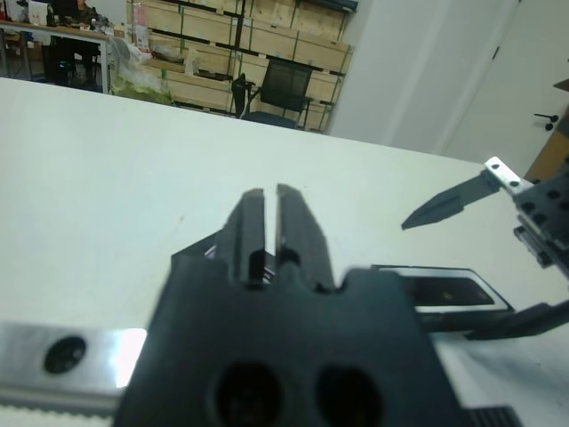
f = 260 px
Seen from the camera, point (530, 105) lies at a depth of 2.007 metres.
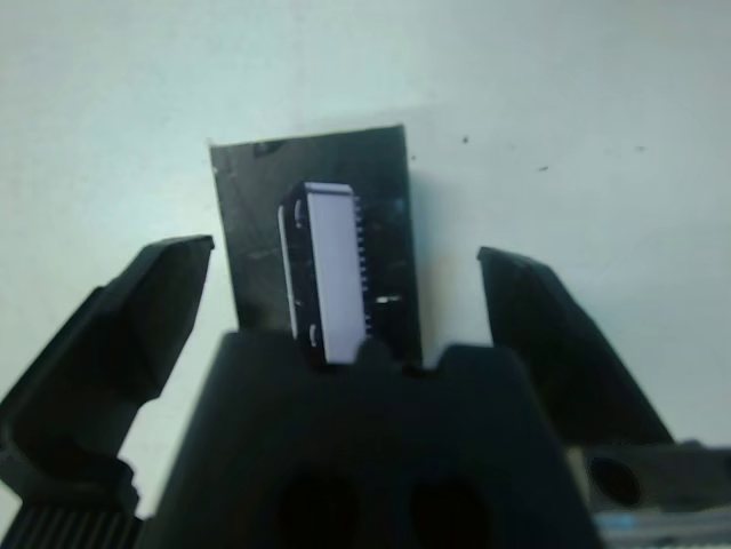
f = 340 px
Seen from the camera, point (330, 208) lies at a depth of 0.103 metres.
